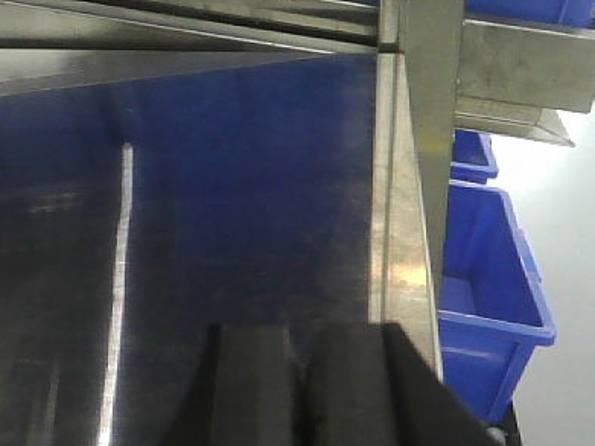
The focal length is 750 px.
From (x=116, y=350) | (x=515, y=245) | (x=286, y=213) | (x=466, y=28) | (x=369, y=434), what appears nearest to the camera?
(x=369, y=434)

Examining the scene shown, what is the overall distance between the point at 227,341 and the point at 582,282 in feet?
5.62

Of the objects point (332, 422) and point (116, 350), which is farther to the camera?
point (116, 350)

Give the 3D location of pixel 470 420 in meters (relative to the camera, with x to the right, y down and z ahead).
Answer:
(0.020, 0.023, 0.090)

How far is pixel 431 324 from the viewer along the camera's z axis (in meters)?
0.32

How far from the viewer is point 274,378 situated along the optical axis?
3.91 inches

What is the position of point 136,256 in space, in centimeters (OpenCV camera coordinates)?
(-7.4, 1.5, 35.0)

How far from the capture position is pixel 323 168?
1.375 ft

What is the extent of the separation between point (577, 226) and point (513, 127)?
1307 millimetres

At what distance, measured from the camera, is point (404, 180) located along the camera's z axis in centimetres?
40.4

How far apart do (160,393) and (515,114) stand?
49.8 cm

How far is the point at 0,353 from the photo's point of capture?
0.974 ft

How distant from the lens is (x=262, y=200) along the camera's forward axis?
0.39 metres

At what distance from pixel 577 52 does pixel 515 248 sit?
0.64 m

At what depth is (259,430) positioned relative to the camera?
0.09 meters

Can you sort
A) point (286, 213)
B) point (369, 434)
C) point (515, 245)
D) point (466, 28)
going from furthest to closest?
point (515, 245) → point (466, 28) → point (286, 213) → point (369, 434)

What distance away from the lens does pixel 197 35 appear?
592 millimetres

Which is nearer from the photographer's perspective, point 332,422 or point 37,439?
point 332,422

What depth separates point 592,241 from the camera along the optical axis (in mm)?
1835

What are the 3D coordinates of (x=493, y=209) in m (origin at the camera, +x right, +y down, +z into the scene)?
(0.331, -0.023, 1.275)

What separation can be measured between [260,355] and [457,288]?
1287mm

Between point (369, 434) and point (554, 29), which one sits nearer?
point (369, 434)

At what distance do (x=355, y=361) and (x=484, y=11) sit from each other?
1.704 feet
